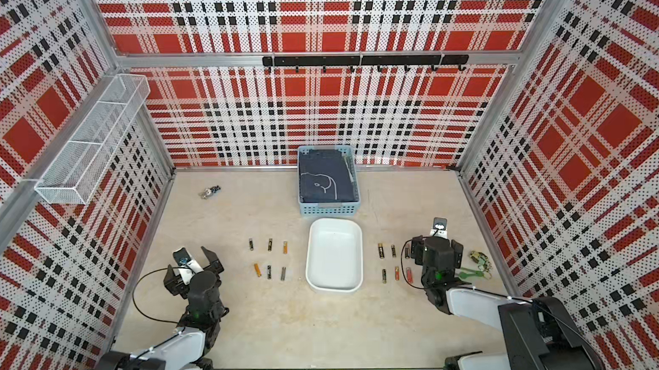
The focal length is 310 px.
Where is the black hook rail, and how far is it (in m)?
(435, 59), 0.901 m
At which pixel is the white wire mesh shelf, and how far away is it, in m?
(76, 172), 0.707 m
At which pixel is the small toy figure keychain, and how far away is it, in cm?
(204, 194), 113.0 cm
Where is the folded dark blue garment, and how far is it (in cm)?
(326, 175), 109.7 cm
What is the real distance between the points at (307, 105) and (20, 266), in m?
0.867
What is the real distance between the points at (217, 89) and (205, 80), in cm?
4.6
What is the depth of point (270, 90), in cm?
102.2
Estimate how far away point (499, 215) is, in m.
1.060
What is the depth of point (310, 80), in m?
0.999
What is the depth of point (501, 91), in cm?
99.1
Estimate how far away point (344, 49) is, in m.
0.912
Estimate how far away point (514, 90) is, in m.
0.973
